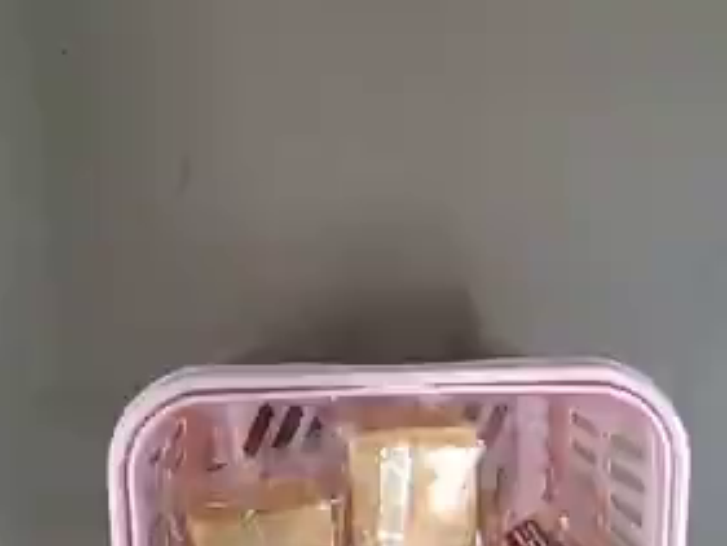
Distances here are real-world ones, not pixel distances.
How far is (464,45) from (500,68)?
0.03 meters

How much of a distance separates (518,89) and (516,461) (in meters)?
0.22

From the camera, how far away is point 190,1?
0.59m

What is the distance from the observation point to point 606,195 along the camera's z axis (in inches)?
23.97

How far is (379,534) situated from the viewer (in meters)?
0.52

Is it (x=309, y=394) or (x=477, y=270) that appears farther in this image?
(x=477, y=270)

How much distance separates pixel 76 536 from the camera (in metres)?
0.60

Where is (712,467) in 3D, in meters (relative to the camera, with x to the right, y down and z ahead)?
(0.216, 0.121, 0.621)

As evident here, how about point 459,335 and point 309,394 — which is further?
point 459,335

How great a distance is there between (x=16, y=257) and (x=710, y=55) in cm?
42.6

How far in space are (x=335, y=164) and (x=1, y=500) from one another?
29.0 centimetres

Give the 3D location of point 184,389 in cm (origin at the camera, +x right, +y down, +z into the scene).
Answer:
(-8.2, 5.3, 45.3)

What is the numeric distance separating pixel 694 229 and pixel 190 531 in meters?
0.35

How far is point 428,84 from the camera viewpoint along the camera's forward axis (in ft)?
1.97

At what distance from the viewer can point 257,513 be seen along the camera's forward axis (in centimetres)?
47.9

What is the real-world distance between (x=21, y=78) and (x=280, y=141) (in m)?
0.15

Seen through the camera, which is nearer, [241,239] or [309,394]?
[309,394]

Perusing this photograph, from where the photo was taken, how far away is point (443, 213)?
1.984 ft

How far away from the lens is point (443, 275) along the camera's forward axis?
0.61 meters

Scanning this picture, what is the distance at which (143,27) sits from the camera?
1.936ft

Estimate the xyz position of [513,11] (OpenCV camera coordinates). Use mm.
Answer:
(86, -150, 600)
